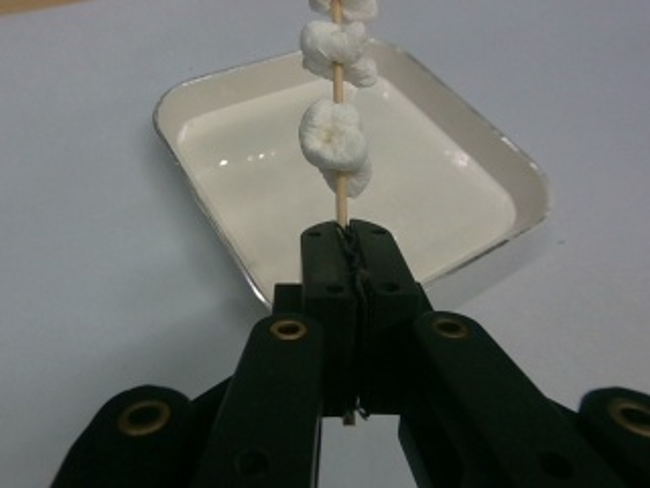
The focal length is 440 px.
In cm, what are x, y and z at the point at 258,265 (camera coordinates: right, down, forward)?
(-2.8, 0.9, 18.3)

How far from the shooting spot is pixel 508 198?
22.3 centimetres

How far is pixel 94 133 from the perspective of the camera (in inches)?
8.44

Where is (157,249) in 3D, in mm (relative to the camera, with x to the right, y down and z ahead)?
(-71, 2, 182)

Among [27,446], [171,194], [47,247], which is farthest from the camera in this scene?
[171,194]

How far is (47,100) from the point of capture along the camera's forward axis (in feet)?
0.730

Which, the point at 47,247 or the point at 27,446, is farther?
the point at 47,247

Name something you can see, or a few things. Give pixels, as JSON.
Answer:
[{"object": "tray", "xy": [198, 184]}, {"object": "skewer", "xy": [338, 104]}]

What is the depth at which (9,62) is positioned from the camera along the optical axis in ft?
0.774

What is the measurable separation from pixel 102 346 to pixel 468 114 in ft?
0.666

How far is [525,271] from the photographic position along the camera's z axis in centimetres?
20.3

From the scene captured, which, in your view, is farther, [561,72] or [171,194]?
[561,72]

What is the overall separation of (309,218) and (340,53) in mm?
99

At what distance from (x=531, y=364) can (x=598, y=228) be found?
3.57 inches

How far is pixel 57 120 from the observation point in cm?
21.6

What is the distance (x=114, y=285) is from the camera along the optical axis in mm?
170

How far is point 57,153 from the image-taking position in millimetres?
204

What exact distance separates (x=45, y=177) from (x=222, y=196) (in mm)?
82
